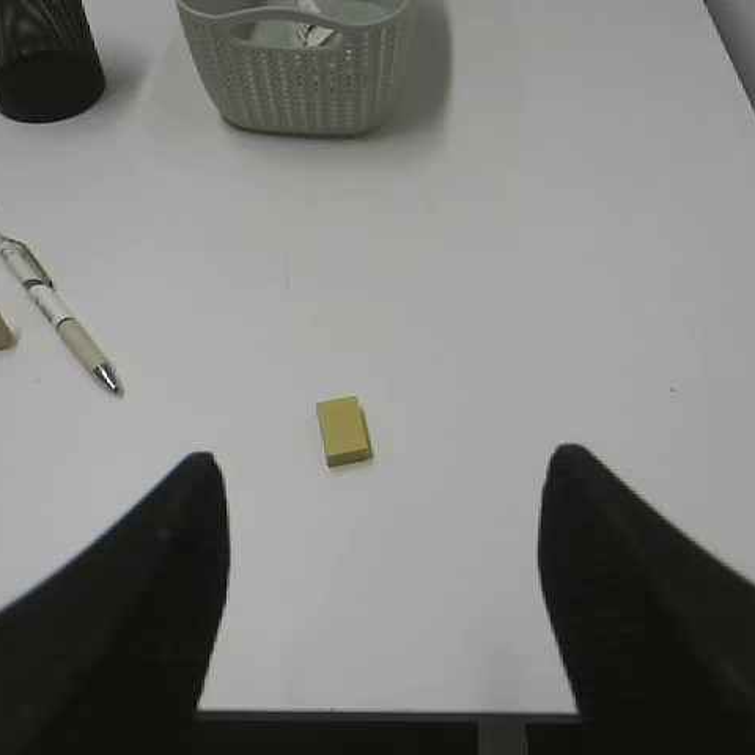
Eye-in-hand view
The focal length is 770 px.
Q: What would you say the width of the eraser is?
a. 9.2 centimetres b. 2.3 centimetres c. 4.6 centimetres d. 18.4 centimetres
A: b
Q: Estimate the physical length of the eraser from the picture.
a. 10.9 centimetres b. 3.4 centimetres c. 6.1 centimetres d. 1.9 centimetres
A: b
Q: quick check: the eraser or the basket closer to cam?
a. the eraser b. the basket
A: a
